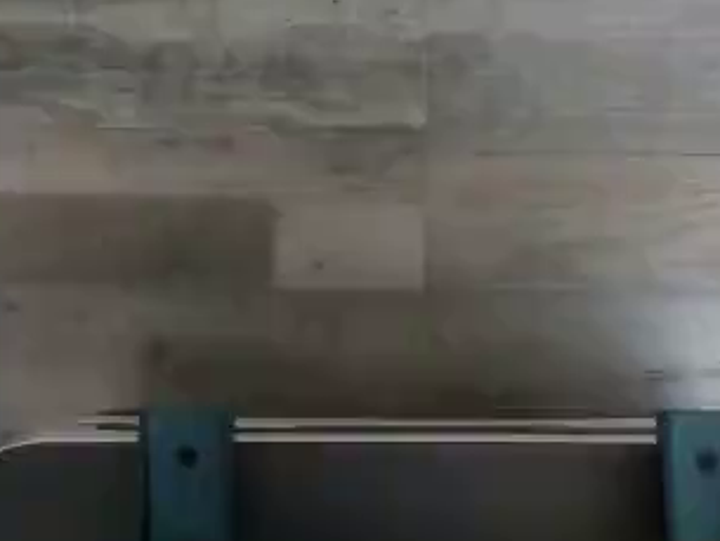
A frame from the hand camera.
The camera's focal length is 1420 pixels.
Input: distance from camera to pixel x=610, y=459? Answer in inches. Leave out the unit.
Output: 25.7
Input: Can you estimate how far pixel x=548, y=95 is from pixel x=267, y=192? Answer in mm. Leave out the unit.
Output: 207
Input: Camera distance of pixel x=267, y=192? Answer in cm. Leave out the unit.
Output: 99.1
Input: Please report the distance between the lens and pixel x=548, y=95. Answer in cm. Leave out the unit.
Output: 98.7
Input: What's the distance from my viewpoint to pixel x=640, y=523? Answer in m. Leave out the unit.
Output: 0.652
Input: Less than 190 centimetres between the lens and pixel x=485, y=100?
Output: Yes.
